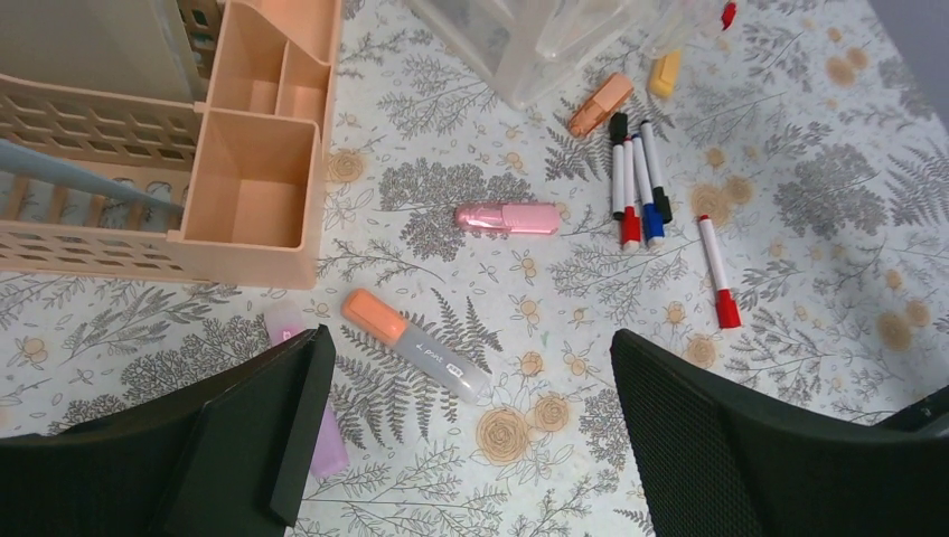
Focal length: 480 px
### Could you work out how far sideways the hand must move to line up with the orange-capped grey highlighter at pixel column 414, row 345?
left: 4.2 cm

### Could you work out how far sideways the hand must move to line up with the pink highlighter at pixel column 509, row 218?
right: 2.8 cm

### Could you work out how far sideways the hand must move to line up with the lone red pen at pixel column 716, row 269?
right: 21.5 cm

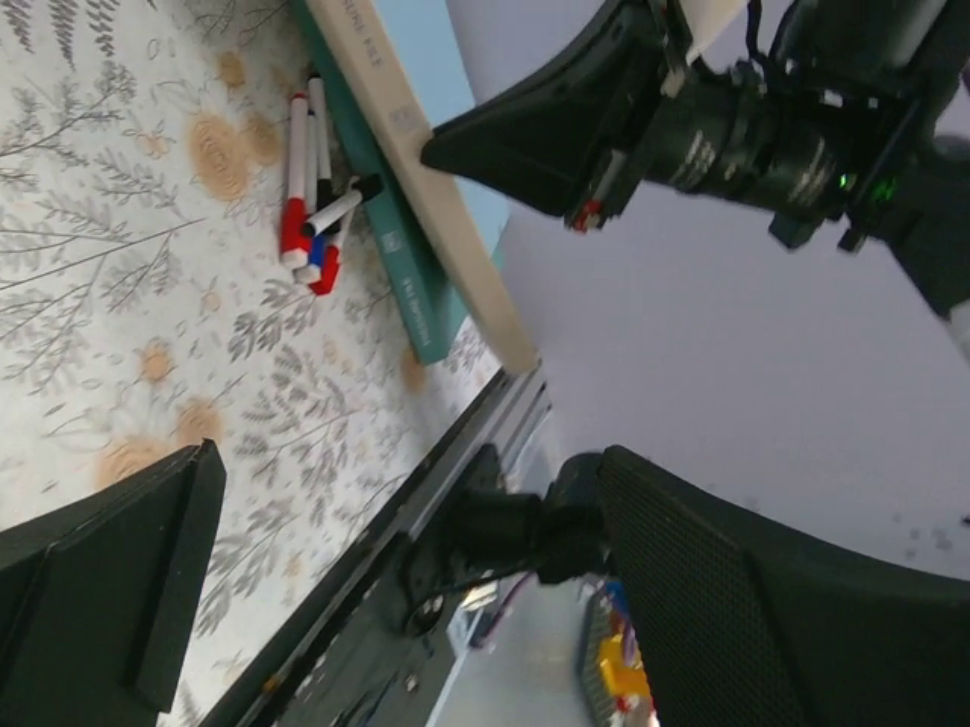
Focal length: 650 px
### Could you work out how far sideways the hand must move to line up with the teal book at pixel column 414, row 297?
right: 0.1 cm

